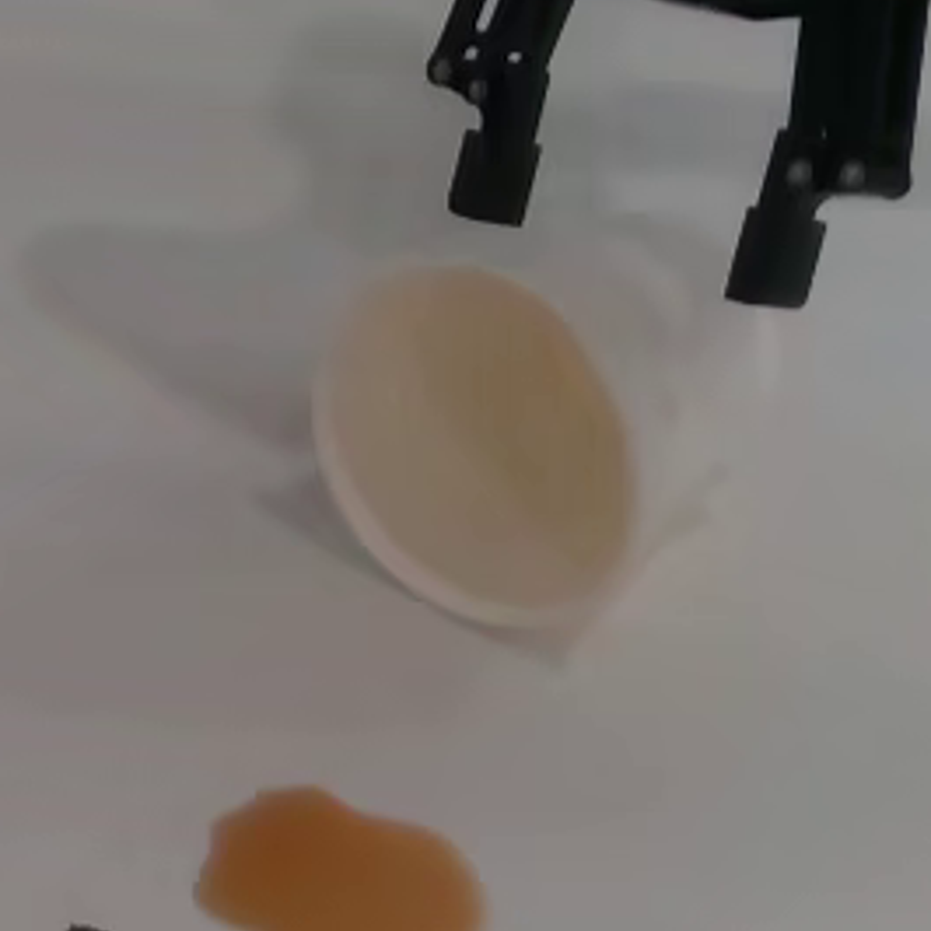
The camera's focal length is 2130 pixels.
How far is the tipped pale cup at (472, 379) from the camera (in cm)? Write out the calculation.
Real size ≈ 8.5 cm
Edge pixels: (353, 303), (686, 516)
Apparent size = √((686 - 353)² + (516 - 303)²) = 395 px
Distance from the camera = focal length × real size / apparent size = 2130 × 8.5 / 395 = 45.8 cm
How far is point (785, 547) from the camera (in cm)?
43.9
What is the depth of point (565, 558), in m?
0.423
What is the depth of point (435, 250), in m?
0.543
